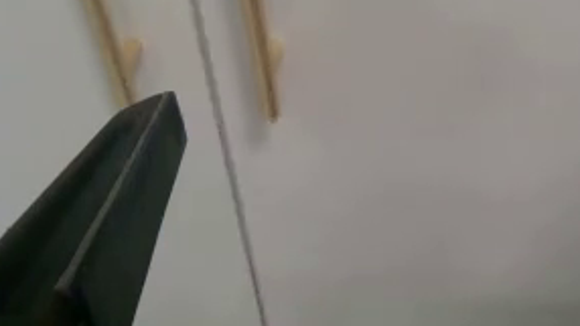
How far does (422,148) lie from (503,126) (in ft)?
0.169

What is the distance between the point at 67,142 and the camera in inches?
17.71

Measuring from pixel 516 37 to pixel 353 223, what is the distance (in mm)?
184

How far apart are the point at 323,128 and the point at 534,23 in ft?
0.459

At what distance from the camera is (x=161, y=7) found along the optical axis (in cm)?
36.0

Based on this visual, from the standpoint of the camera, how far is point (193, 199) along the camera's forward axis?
46.9cm

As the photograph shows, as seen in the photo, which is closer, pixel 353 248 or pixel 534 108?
pixel 534 108

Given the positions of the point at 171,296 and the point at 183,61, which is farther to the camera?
the point at 171,296

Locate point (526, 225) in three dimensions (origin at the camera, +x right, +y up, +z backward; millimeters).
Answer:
(160, -43, -429)

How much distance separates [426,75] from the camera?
35.8 centimetres

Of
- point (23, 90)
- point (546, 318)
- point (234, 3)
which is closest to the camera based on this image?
point (234, 3)

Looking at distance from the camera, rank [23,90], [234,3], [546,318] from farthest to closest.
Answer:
1. [546,318]
2. [23,90]
3. [234,3]

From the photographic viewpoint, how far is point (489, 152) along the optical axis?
1.279 ft

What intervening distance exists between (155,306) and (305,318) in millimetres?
128

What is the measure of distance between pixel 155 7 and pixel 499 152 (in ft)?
0.709

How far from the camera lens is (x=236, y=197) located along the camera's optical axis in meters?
0.463

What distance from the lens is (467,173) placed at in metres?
0.406

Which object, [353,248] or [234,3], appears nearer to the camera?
[234,3]

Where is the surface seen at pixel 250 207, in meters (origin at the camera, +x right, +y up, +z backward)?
(-0.026, -0.031, -0.466)

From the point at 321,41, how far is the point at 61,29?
0.146m

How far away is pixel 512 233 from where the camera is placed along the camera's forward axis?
43.8 centimetres

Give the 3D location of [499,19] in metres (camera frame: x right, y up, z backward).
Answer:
(0.108, 0.074, -0.324)

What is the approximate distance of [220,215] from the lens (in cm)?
47.7
